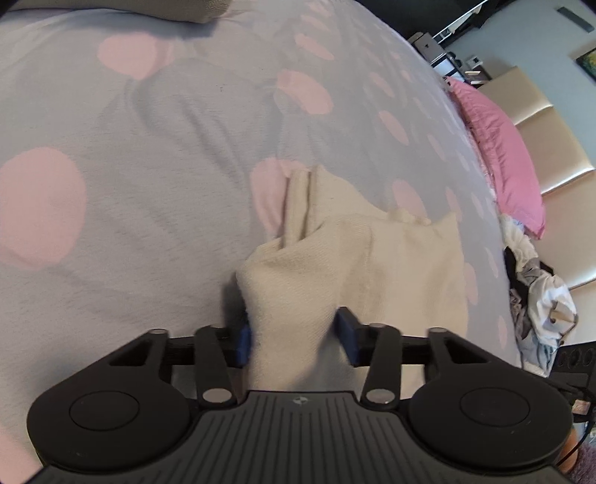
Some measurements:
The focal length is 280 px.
**Question:** Point x=209, y=318 or point x=317, y=107: which one is nearer the camera?
**Answer:** That would be point x=209, y=318.

**Question:** From where the camera stands, is point x=266, y=232 or the bed @ x=149, y=168 closer?
**Answer:** I'd say the bed @ x=149, y=168.

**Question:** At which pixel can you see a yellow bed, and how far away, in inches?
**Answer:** I don't see a yellow bed.

**Question:** What's the distance between point x=357, y=95 and point x=216, y=179?
**Answer:** That's roughly 11.3 inches.

